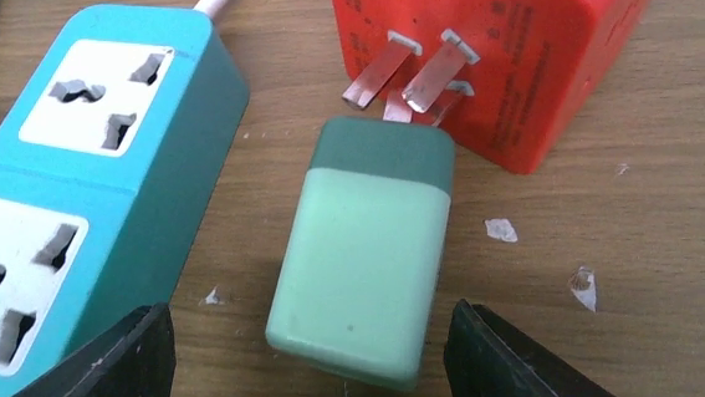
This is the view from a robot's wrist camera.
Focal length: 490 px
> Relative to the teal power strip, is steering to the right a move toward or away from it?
away from
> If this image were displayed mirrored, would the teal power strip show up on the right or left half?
right
